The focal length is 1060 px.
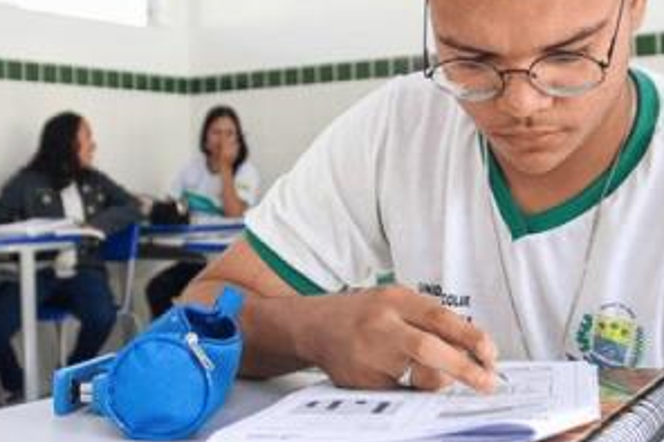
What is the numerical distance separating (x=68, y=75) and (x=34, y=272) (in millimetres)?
1507

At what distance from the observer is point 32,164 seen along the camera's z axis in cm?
506

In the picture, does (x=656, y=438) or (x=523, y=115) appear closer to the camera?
(x=656, y=438)

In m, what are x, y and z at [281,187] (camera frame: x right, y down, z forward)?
(-0.07, -0.04, 1.36)

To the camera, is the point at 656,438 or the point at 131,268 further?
the point at 131,268

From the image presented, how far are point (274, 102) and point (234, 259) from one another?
494 centimetres

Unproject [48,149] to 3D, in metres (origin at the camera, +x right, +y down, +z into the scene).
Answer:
(-1.37, -0.35, 5.07)

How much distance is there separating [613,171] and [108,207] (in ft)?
14.2

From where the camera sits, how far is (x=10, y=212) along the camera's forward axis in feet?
16.2

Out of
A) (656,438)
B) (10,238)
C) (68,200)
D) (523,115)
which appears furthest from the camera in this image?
(68,200)

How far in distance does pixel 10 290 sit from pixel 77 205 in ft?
2.00

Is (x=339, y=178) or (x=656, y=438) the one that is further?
(x=339, y=178)

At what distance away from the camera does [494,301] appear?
1.19 m

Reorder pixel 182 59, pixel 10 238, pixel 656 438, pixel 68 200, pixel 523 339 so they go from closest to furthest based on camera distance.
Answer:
pixel 656 438 < pixel 523 339 < pixel 10 238 < pixel 68 200 < pixel 182 59

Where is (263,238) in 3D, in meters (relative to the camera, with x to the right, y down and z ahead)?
(-0.08, 0.02, 1.30)

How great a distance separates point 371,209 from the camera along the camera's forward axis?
1.32 meters

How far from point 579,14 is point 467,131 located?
30 cm

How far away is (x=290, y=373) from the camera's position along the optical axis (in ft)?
3.61

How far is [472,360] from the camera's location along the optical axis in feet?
2.76

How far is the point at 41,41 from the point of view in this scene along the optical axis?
542 centimetres

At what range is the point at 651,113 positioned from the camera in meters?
1.14

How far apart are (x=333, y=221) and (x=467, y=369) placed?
1.72 ft

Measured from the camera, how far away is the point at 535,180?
1.18m
